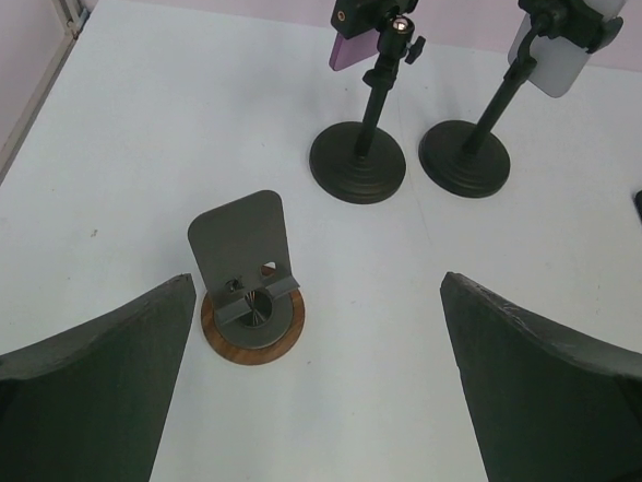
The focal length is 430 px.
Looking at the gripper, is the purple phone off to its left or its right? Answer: Right.
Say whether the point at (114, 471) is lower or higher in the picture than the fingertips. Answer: Lower.
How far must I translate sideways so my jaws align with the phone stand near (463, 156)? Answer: Right 17.3 centimetres.
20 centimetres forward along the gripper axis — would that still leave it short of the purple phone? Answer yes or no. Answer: Yes.
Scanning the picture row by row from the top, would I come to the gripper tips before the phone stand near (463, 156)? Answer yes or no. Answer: No.
